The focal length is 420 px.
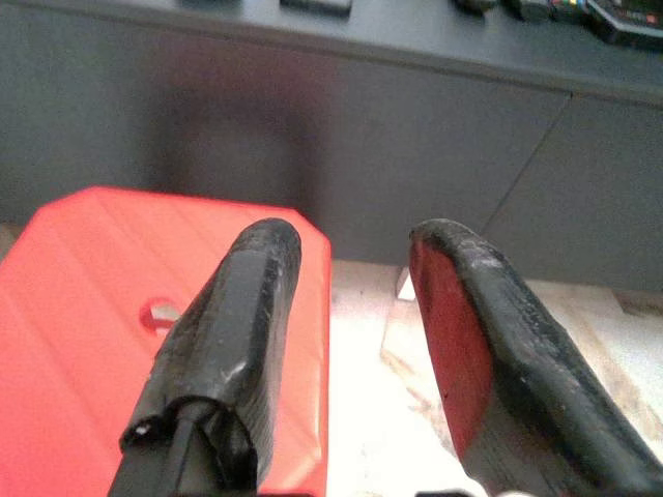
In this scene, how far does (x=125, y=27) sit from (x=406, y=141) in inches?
11.27

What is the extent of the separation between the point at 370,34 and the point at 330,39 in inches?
1.48

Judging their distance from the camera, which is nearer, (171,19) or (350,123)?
(171,19)

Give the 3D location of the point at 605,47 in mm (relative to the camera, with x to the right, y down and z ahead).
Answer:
(299, -210, 447)

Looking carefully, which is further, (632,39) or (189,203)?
(632,39)

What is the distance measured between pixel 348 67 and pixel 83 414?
34.6 centimetres

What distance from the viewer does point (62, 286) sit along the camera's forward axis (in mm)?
315

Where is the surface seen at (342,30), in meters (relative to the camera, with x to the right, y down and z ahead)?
(0.012, -0.192, 0.379)

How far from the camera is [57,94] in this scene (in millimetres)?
415

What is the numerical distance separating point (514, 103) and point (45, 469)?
0.472 metres

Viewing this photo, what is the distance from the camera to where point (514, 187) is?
1.635 ft

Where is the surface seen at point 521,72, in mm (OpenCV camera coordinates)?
(185, -161, 397)

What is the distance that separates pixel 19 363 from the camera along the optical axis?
0.273 meters

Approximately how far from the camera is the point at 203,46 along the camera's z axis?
0.379 m

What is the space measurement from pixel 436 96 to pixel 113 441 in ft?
1.268

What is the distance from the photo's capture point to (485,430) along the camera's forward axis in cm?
6.3

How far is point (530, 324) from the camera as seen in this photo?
0.196 ft

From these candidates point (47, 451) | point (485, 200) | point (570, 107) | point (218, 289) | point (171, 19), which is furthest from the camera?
point (485, 200)

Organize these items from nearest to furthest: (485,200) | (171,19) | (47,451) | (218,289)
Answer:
(218,289), (47,451), (171,19), (485,200)

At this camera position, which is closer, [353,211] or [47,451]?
[47,451]

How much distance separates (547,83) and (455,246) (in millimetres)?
408

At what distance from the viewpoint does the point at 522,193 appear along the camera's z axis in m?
0.504

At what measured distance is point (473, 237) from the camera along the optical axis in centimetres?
8.0
